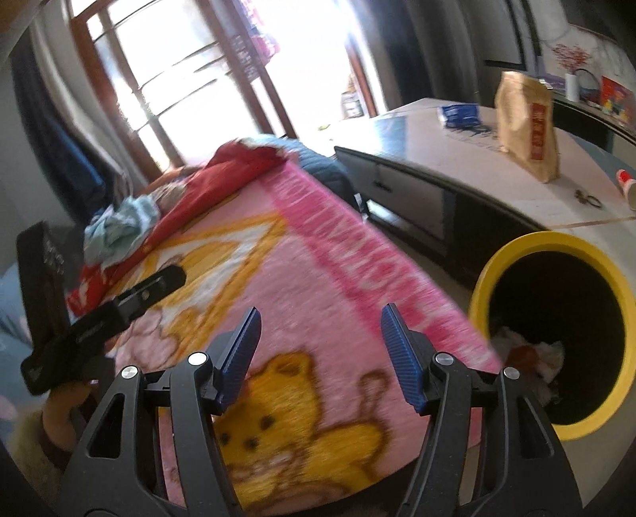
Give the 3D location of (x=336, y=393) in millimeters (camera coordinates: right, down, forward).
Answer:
(14, 110, 169)

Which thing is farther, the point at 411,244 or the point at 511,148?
the point at 411,244

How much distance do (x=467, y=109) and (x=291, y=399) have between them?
1.003 metres

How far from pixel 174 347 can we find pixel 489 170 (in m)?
0.743

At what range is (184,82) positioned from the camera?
113.1 centimetres

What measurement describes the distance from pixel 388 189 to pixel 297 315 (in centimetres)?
73.0

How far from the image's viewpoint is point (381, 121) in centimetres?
98.1

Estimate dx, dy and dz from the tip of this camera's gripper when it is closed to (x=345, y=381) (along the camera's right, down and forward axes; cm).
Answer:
(2.0, 6.5, 4.6)

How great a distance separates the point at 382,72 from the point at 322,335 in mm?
1787

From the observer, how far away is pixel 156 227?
0.508 meters

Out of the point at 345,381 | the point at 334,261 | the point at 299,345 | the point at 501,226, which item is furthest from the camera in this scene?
the point at 501,226

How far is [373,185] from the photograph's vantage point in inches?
36.44

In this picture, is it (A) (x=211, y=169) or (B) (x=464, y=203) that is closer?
(B) (x=464, y=203)

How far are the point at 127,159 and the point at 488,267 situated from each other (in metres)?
1.775

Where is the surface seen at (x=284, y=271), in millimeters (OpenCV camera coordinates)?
(-41, 21, 291)

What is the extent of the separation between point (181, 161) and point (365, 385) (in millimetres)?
1713

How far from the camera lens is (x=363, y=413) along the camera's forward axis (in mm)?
151

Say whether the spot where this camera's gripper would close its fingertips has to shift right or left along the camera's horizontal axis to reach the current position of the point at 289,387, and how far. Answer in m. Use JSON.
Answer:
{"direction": "left", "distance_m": 0.026}

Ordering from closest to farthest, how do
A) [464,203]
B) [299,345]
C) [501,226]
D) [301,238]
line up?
[299,345] → [301,238] → [501,226] → [464,203]

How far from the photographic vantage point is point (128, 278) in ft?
1.537

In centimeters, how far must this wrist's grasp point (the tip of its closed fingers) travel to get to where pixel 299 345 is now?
9.7

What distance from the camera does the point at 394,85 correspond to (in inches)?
55.02

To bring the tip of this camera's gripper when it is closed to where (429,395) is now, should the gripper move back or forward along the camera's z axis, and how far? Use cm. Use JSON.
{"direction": "back", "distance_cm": 6.7}

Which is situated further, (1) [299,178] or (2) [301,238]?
(1) [299,178]

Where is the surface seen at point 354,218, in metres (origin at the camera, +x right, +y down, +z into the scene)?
(0.047, -0.044, 0.313)

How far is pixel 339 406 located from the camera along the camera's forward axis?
0.161 m

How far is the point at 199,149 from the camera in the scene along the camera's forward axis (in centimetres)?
143.2
